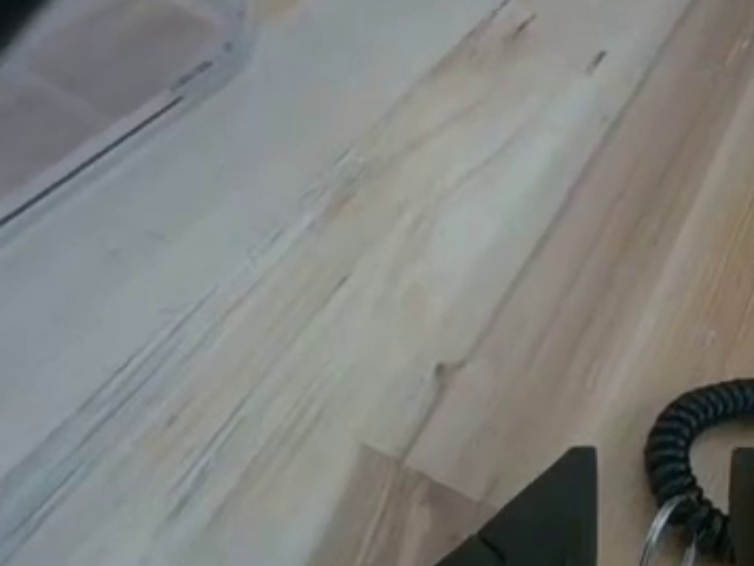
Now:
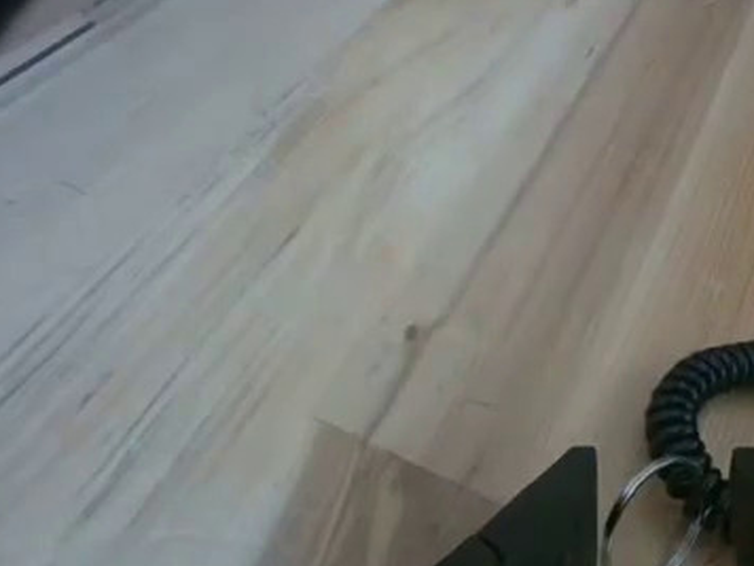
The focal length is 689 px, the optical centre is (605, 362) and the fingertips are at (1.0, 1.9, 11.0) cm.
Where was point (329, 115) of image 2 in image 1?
[374, 176]
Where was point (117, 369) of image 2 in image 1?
[197, 395]
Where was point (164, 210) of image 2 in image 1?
[235, 259]
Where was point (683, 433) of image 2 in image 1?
[677, 470]
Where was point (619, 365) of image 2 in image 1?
[620, 401]
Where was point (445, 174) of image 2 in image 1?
[473, 230]
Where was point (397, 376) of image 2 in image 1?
[427, 406]
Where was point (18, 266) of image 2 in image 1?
[118, 306]
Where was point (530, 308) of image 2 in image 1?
[544, 349]
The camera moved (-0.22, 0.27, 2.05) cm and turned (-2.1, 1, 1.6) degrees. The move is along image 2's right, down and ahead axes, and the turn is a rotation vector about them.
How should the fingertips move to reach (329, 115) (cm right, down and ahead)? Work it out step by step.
Same point in image 1: (374, 176)
Lens distortion: small
Corrected for the turn = (374, 176) rotated by (2.1, -1, -1.6) degrees = (352, 154)
Disparity in y = 154 - 115 = 39 px
Pixels from centre = 154 - 362 = -208 px
Depth = (focal length * move down - pixels from centre * move ahead) / disparity = (689 * 0.27 - (-208) * 2.05) / 39 = (186.03 - (-426.4)) / 39 = 612.43 / 39 = 15.7 cm
Right of the camera = (x - centre x) * depth / focal length = (329 - 605) * 15.7 / 689 = -6.3 cm
Down from the camera = (y - centre y) * depth / focal length = (115 - 362) * 15.7 / 689 = -5.6 cm
From the fingertips = (right, down, depth) - fingertips = (-6.3, -5.6, 15.7) - (1.0, 1.9, 11.0) = (-7.3, -7.5, 4.7) cm
Would the fingertips close on that exact spot? no
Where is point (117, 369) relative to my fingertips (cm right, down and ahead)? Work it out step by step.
Same point in image 1: (197, 395)
Lens distortion: small
Corrected for the turn = (197, 395) rotated by (2.1, -1, -1.6) degrees = (182, 382)
Disparity in x = 182 - 117 = 65 px
Pixels from centre = 182 - 605 = -423 px
Depth = (focal length * move right - pixels from centre * move ahead) / disparity = (689 * (-0.22) - (-423) * 2.05) / 65 = (-151.58 - (-867.15)) / 65 = 715.57 / 65 = 11.0 cm
Right of the camera = (x - centre x) * depth / focal length = (117 - 605) * 11.0 / 689 = -7.8 cm
Down from the camera = (y - centre y) * depth / focal length = (369 - 362) * 11.0 / 689 = 0.1 cm
From the fingertips = (right, down, depth) - fingertips = (-7.8, 0.1, 11.0) - (1.0, 1.9, 11.0) = (-8.8, -1.8, 0.0) cm
Would the fingertips close on that exact spot? no
